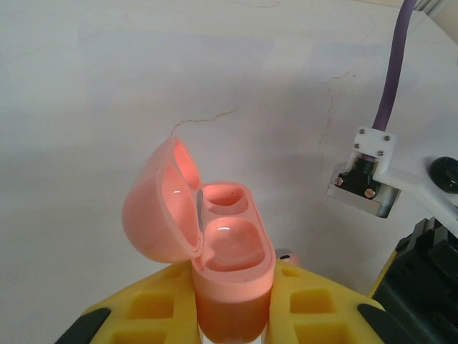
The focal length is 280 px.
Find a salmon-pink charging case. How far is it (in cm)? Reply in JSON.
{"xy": [189, 220], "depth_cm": 7.8}
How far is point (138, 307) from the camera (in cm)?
6.9
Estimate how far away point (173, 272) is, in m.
0.080
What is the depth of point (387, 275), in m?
0.153
